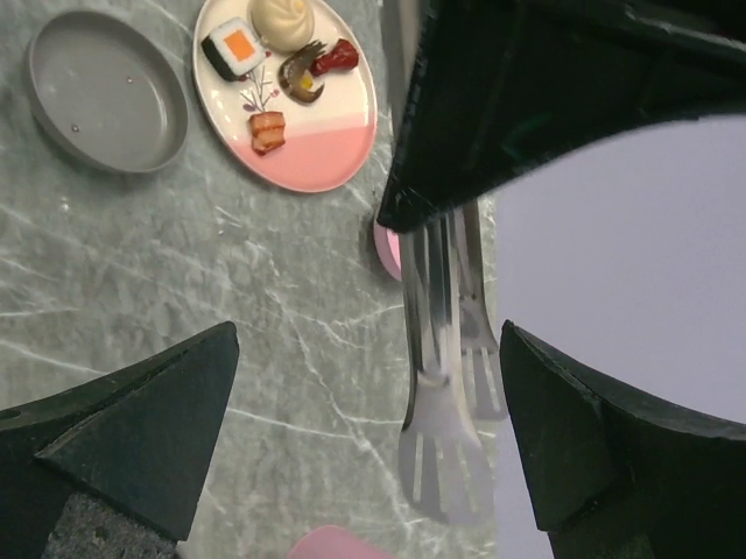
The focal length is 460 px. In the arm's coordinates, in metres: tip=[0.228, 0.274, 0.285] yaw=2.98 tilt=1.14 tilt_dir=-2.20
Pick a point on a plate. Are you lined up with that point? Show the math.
Plate: pixel (107, 98)
Spot straight below the gripper: (125, 320)
Error right in the picture ≈ -0.022 m
Error up in the picture ≈ 0.166 m
Picture right, in the arm's axes = (cos(yaw), sin(yaw)) = (cos(2.98), sin(2.98)) = (-0.987, 0.161)
Picture up, in the arm's axes = (-sin(yaw), cos(yaw)) = (-0.161, -0.987)
Move = error right × picture right + error up × picture up = -0.022 × (-0.987, 0.161) + 0.166 × (-0.161, -0.987) = (-0.005, -0.167) m
Target = tip + move = (0.228, 0.274) + (-0.005, -0.167) = (0.223, 0.107) m
Length of the move = √((-0.005)² + (-0.167)²) = 0.167 m
Lined up (within 0.02 m)? 0.167 ≥ 0.02, so no
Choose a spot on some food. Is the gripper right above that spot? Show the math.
Food: pixel (234, 51)
Spot straight below the gripper: (125, 320)
Error right in the picture ≈ 0.065 m
Error up in the picture ≈ 0.227 m
Picture right, in the arm's axes = (cos(yaw), sin(yaw)) = (cos(2.98), sin(2.98)) = (-0.987, 0.161)
Picture up, in the arm's axes = (-sin(yaw), cos(yaw)) = (-0.161, -0.987)
Move = error right × picture right + error up × picture up = 0.065 × (-0.987, 0.161) + 0.227 × (-0.161, -0.987) = (-0.101, -0.214) m
Target = tip + move = (0.228, 0.274) + (-0.101, -0.214) = (0.127, 0.060) m
Length of the move = √((-0.101)² + (-0.214)²) = 0.237 m
Lined up (within 0.02 m)? 0.237 ≥ 0.02, so no
